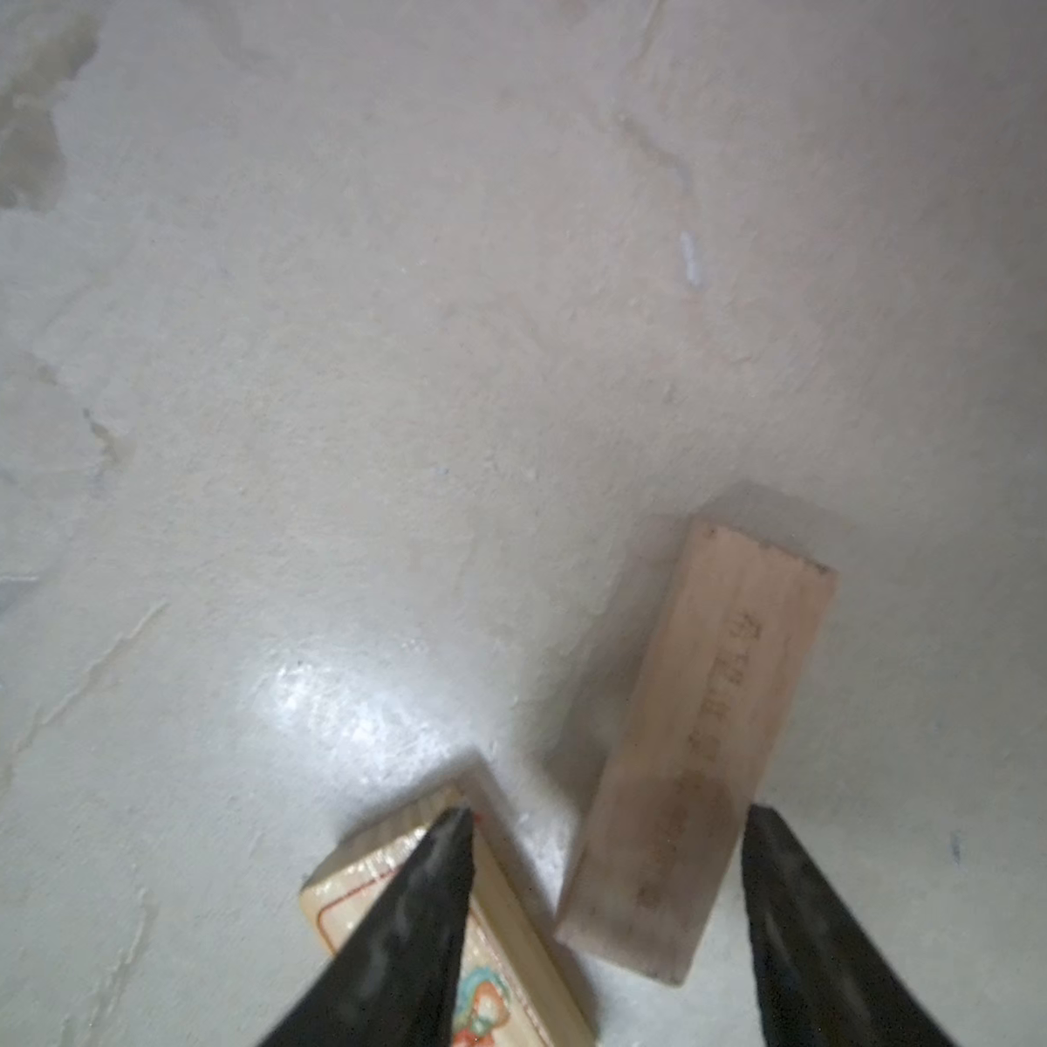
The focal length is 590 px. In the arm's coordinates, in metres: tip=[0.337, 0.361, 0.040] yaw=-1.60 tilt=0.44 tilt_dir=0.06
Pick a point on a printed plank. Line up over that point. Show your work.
Printed plank: pixel (506, 943)
Where the gripper would land: (604, 819)
Offset right in the image ≈ -0.018 m
Offset up in the image ≈ -0.024 m
Image right, in the arm's axes = (cos(yaw), sin(yaw)) = (cos(-1.60), sin(-1.60)) = (-0.029, -1.000)
Image up, in the arm's axes = (-sin(yaw), cos(yaw)) = (1.000, -0.029)
Move = offset right × image right + offset up × image up = -0.018 × (-0.029, -1.000) + (-0.024) × (1.000, -0.029) = (-0.023, 0.019) m
Target = tip + move = (0.337, 0.361) + (-0.023, 0.019) = (0.314, 0.380) m
Length of the move = √((-0.023)² + 0.019²) = 0.030 m
Lined up before the move (within 0.02 m)? 0.030 ≥ 0.02, so no
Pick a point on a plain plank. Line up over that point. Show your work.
Plain plank: pixel (724, 708)
Where the gripper would land: (604, 819)
Offset right in the image ≈ 0.020 m
Offset up in the image ≈ 0.019 m
Image right, in the arm's axes = (cos(yaw), sin(yaw)) = (cos(-1.60), sin(-1.60)) = (-0.029, -1.000)
Image up, in the arm's axes = (-sin(yaw), cos(yaw)) = (1.000, -0.029)
Move = offset right × image right + offset up × image up = 0.020 × (-0.029, -1.000) + 0.019 × (1.000, -0.029) = (0.018, -0.021) m
Target = tip + move = (0.337, 0.361) + (0.018, -0.021) = (0.355, 0.340) m
Length of the move = √(0.018² + (-0.021)²) = 0.028 m
Lined up before the move (within 0.02 m)? 0.028 ≥ 0.02, so no
